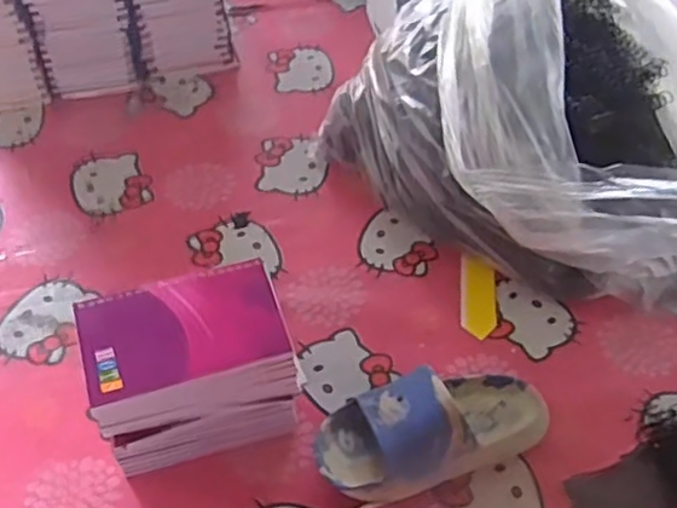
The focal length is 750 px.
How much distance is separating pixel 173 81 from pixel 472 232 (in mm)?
391

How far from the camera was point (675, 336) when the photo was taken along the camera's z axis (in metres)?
0.639

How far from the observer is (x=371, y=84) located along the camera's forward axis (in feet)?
2.352

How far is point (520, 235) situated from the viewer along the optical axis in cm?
57.5

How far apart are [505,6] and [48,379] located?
472mm

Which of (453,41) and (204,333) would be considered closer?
(204,333)

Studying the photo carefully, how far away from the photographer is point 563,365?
2.038 feet

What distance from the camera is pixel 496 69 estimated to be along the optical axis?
604 millimetres

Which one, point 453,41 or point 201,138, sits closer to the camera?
point 453,41

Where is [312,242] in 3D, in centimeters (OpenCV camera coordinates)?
(-2.4, -1.1, 69.7)

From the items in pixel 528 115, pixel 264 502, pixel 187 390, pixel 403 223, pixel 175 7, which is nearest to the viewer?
pixel 187 390

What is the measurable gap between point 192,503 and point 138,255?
0.239 m

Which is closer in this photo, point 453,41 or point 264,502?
point 264,502

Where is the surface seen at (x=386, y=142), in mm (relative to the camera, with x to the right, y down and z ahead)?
(44, -103, 692)

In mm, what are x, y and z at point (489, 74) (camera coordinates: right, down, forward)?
(121, -144, 605)

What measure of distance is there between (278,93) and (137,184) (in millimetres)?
197

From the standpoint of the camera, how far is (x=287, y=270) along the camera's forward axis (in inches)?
26.53

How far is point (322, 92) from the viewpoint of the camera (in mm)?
833

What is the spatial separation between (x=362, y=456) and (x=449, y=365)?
12.0 centimetres

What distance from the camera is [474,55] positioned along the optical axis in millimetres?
614

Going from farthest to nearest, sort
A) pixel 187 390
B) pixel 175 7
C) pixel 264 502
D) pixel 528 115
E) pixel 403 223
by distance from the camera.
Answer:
pixel 175 7
pixel 403 223
pixel 528 115
pixel 264 502
pixel 187 390

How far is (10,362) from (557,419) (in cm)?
44.2

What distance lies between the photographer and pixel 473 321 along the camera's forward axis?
642mm
